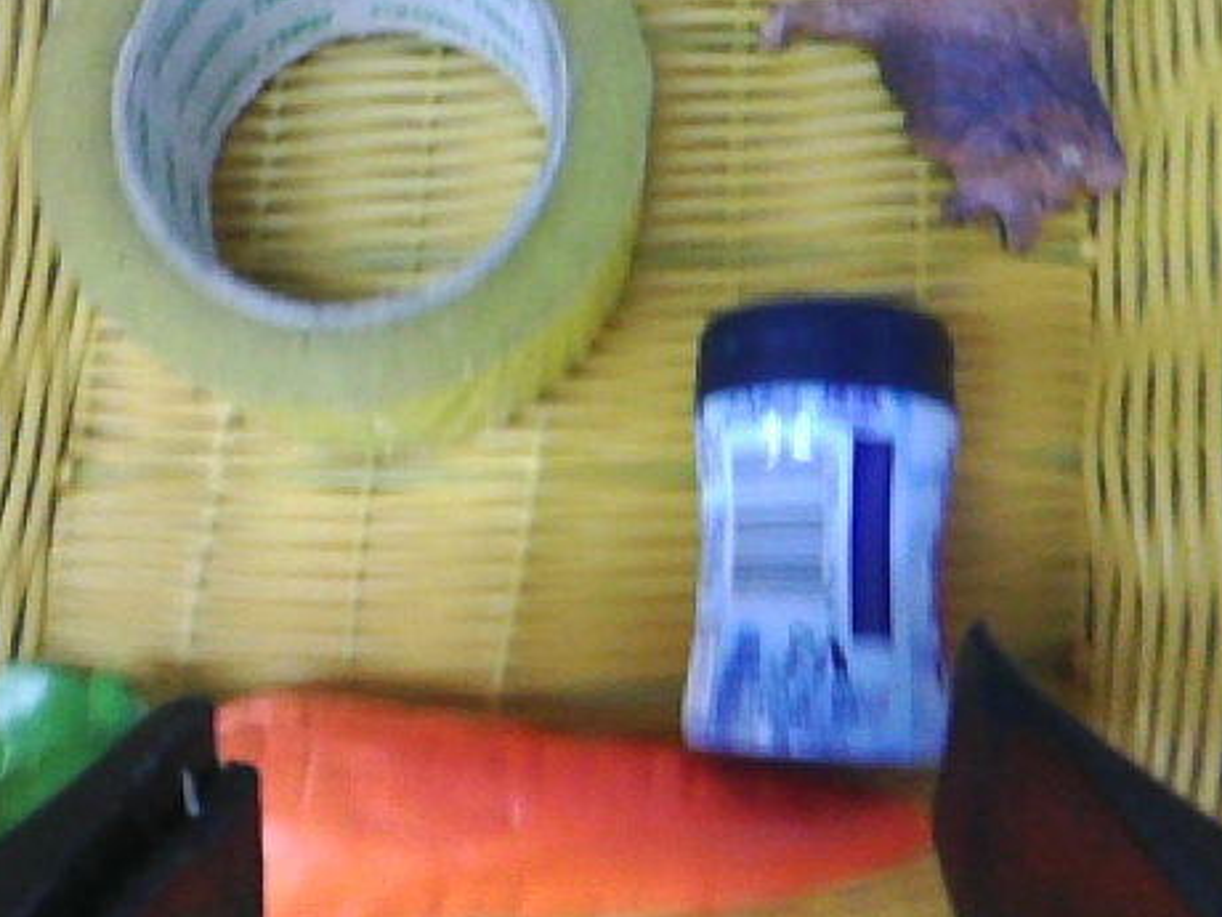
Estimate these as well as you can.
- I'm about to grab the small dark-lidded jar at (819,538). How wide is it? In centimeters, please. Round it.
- 4 centimeters
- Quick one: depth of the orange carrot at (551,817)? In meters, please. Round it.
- 0.23 meters
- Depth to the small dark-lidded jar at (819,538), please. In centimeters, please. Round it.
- 22 centimeters
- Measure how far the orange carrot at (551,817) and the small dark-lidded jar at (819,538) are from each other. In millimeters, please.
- 67 millimeters
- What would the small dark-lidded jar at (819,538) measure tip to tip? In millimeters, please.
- 80 millimeters
